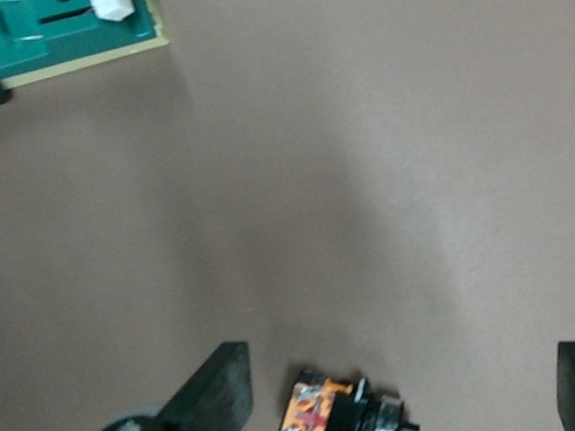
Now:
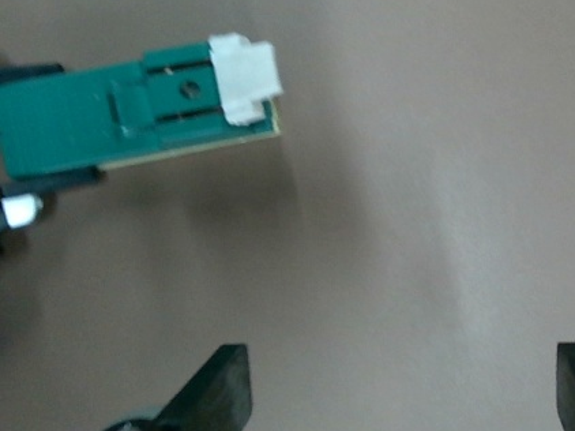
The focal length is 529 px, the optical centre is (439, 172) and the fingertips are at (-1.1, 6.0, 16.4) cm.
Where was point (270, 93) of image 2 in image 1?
out of view
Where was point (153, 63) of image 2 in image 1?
out of view
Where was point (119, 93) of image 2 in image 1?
[6, 8]
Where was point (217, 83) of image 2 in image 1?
out of view
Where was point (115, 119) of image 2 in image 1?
[6, 32]
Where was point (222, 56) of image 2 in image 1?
out of view
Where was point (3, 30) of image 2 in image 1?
out of view
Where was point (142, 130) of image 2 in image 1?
[30, 38]
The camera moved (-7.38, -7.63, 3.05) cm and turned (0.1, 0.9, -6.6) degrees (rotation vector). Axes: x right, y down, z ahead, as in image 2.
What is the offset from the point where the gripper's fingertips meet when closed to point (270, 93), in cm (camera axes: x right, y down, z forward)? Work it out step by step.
Match in image 1: out of view, so can't triangulate
Depth by eye ≈ 23.0 cm
Right of the camera = (x − centre x) × depth ÷ focal length = (270 − 439) × 23.0 ÷ 529 = -7.3 cm
Down from the camera = (y − centre y) × depth ÷ focal length = (93 − 172) × 23.0 ÷ 529 = -3.4 cm
Offset = (right, down, depth) − fingertips = (-7.3, -3.4, 23.0) − (-1.1, 6.0, 16.4) = (-6.2, -9.4, 6.6) cm
If I closed now, would that point be between the fingertips? no
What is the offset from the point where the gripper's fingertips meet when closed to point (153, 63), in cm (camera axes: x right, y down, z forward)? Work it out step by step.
Match in image 1: out of view, so can't triangulate
Depth by eye ≈ 23.3 cm
Right of the camera = (x − centre x) × depth ÷ focal length = (153 − 439) × 23.3 ÷ 529 = -12.6 cm
Down from the camera = (y − centre y) × depth ÷ focal length = (63 − 172) × 23.3 ÷ 529 = -4.8 cm
Offset = (right, down, depth) − fingertips = (-12.6, -4.8, 23.3) − (-1.1, 6.0, 16.4) = (-11.5, -10.8, 6.9) cm
If I closed now, would that point be between the fingertips? no
